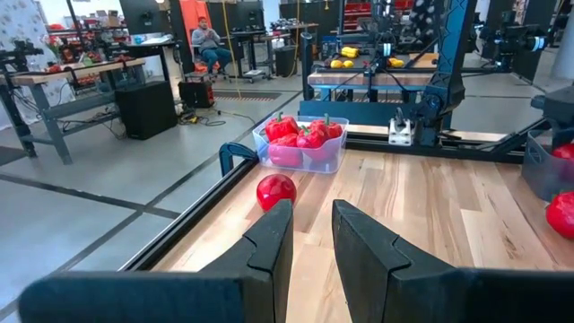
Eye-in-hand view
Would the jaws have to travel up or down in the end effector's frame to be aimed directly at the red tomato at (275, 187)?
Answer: Down.
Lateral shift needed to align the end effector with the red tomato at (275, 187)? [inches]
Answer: Left: 1.3 in.
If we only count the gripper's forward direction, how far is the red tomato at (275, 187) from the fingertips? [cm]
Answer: Approx. 33.7 cm.
